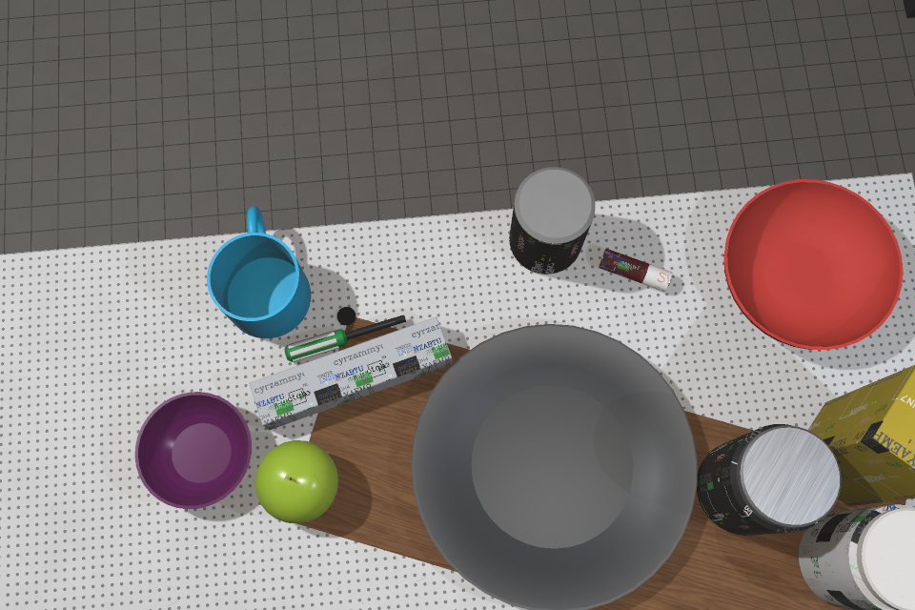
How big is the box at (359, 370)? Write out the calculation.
Actual size ≈ 18.8 cm
Edge pixels: (257, 407), (445, 340)
Apparent size = √((445 - 257)² + (407 - 340)²) = 200 px
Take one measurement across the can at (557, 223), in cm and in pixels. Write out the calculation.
Actual size ≈ 7.0 cm
Edge pixels: (514, 208), (587, 233)
Apparent size = √((587 - 514)² + (233 - 208)²) = 77 px
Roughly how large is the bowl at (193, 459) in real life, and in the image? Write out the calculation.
Actual size ≈ 10.8 cm
Edge pixels: (193, 392), (193, 508)
Apparent size = 508 - 392 = 116 px
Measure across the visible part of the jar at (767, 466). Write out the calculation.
Actual size ≈ 8.8 cm
Edge pixels: (764, 426), (772, 533)
Apparent size = √((772 - 764)² + (533 - 426)²) = 107 px
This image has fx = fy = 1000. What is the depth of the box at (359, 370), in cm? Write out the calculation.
Depth = focal length · actual size / apparent size = 1000 · 18.8 / 200 = 94.0 cm
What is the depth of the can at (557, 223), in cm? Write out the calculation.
Depth = focal length · actual size / apparent size = 1000 · 7.0 / 77 = 90.9 cm
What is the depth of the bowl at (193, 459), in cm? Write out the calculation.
Depth = focal length · actual size / apparent size = 1000 · 10.8 / 116 = 93.1 cm
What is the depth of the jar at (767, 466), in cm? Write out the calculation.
Depth = focal length · actual size / apparent size = 1000 · 8.8 / 107 = 82.2 cm
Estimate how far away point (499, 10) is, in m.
1.99
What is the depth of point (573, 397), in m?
0.97
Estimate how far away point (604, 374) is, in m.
0.97
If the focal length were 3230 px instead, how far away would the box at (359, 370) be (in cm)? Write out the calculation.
Depth = focal length · actual size / apparent size = 3230 · 18.8 / 200 = 303.6 cm
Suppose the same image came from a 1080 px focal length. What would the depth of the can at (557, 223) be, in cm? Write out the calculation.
Depth = focal length · actual size / apparent size = 1080 · 7.0 / 77 = 98.2 cm
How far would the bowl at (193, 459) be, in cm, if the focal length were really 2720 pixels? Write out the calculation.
Depth = focal length · actual size / apparent size = 2720 · 10.8 / 116 = 253.2 cm
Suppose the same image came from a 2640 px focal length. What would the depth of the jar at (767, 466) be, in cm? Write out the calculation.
Depth = focal length · actual size / apparent size = 2640 · 8.8 / 107 = 217.1 cm
